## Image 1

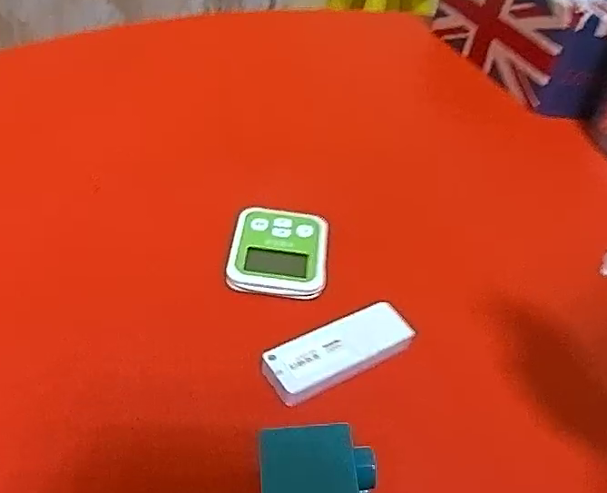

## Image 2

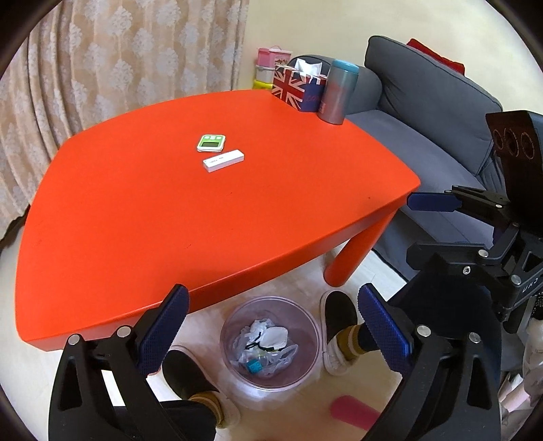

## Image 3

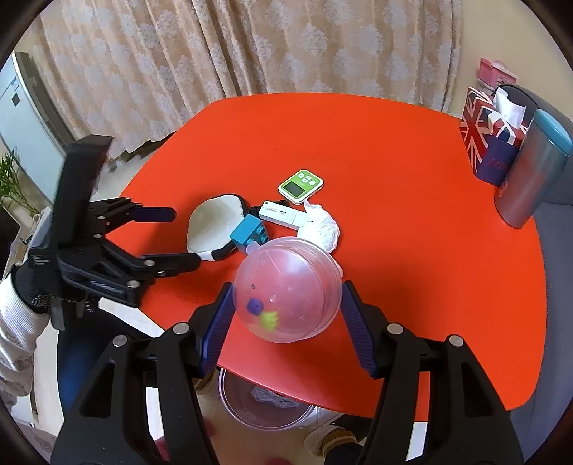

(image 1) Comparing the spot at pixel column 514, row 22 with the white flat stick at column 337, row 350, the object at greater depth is the spot at pixel column 514, row 22.
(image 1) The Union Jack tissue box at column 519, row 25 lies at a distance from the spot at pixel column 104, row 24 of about thirty-eight inches.
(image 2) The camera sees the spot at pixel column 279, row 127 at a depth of fifteen inches.
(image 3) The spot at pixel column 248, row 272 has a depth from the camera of four inches.
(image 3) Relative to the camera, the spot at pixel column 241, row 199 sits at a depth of ten inches.
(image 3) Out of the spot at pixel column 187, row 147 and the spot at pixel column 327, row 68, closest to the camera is the spot at pixel column 187, row 147.
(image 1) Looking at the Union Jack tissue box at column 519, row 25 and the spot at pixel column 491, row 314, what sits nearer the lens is the spot at pixel column 491, row 314.
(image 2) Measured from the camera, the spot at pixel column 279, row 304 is eighteen inches away.
